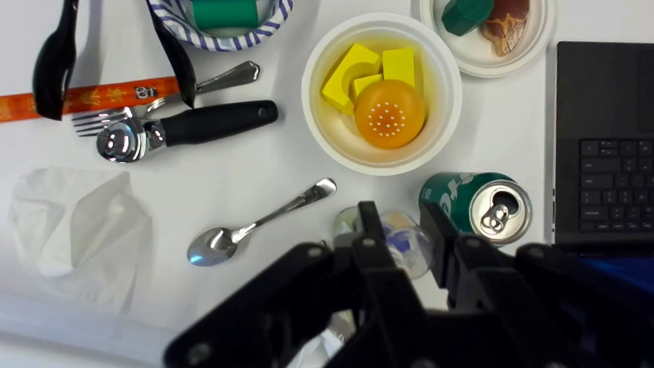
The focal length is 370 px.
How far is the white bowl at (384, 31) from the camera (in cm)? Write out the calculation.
Real size ≈ 15.6 cm
Edge pixels: (304, 114), (459, 73)
Size in the image = √((459 − 304)² + (114 − 73)²) = 160 px
Depth = focal length × real size / size in the image = 370 × 15.6 / 160 = 36.1 cm
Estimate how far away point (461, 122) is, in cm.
42.6
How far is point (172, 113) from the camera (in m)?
0.402
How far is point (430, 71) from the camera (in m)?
0.383
